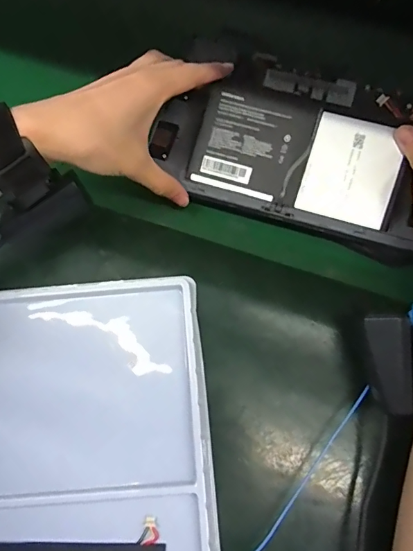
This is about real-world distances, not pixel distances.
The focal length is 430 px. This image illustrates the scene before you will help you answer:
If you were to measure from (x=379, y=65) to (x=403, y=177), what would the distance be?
19.1 centimetres

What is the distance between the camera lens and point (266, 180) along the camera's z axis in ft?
1.195

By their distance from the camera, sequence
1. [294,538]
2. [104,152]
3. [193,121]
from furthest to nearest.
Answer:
[193,121]
[294,538]
[104,152]

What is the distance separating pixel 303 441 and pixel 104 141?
0.873ft

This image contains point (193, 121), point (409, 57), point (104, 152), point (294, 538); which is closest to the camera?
point (104, 152)

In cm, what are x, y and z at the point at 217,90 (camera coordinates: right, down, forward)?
(0.9, -15.8, 36.9)

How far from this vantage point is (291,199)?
36.2cm

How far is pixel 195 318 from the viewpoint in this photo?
1.136ft

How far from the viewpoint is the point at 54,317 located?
34.9 centimetres

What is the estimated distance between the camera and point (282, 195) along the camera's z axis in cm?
36.3

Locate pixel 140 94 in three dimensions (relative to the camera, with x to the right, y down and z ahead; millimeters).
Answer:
(-47, -127, 302)

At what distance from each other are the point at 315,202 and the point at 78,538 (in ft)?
1.044

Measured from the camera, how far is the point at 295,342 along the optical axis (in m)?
0.342

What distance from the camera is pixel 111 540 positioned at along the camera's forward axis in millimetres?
303

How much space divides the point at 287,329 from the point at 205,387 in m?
0.080

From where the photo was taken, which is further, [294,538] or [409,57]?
[409,57]

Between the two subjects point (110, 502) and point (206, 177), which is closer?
point (110, 502)

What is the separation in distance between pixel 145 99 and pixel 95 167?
0.196ft

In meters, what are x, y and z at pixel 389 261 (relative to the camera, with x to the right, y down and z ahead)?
(0.155, -0.012, 0.365)

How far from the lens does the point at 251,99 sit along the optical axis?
36.7 cm

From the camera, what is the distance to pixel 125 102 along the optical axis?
298 mm

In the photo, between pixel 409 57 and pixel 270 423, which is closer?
pixel 270 423

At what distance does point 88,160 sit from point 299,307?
19.9cm
